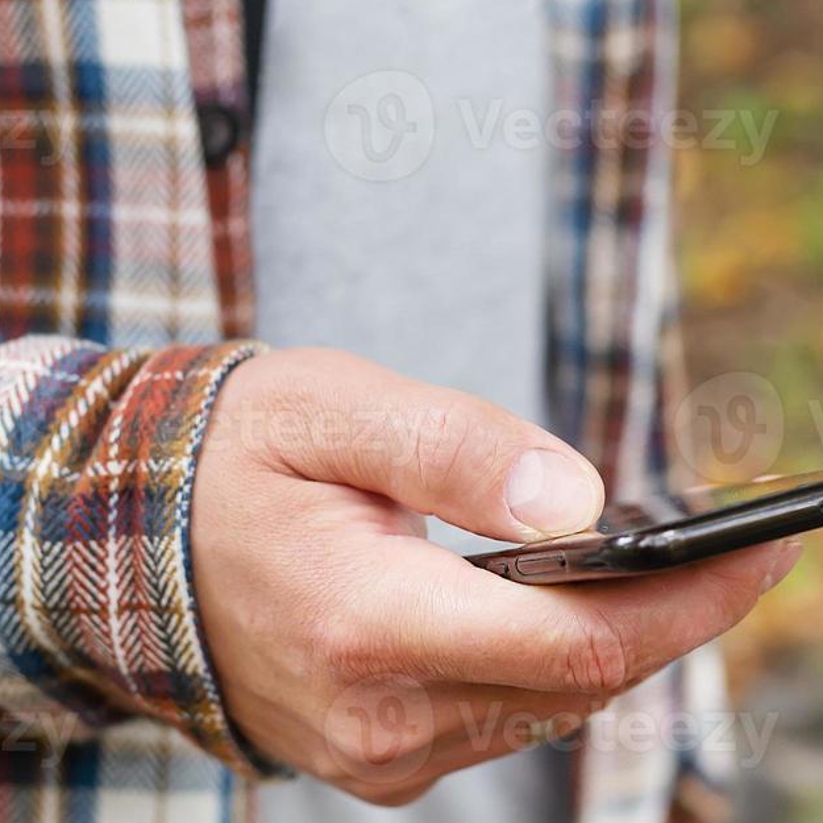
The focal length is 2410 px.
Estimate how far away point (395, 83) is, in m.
0.916
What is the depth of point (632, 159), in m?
1.036
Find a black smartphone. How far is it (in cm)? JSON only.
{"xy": [705, 523], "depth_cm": 64.0}
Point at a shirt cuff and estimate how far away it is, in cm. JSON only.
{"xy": [86, 524], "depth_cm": 70.1}
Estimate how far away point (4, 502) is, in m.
0.704
